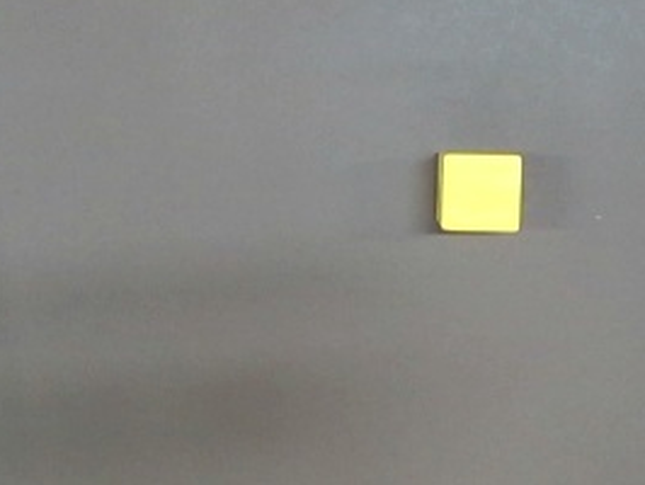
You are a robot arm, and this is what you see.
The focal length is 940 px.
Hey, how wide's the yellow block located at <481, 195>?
That'd be about 5.6cm.
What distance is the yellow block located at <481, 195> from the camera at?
That's 61.9cm.
